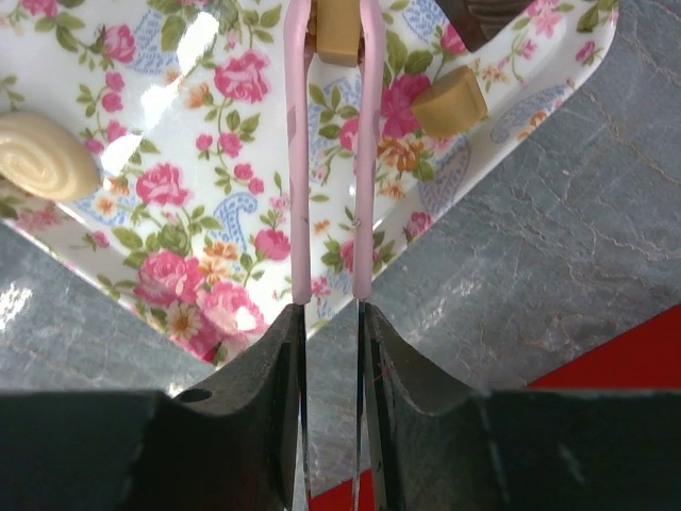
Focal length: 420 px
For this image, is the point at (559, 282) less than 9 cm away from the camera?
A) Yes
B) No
B)

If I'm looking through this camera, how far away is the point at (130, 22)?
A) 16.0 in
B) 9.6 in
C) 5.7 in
C)

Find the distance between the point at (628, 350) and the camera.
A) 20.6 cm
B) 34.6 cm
A)

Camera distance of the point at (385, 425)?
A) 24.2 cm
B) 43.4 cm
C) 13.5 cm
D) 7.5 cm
D)

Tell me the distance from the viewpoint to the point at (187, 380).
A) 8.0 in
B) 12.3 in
A)

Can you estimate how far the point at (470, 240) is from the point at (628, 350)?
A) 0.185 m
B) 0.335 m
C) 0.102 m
C)

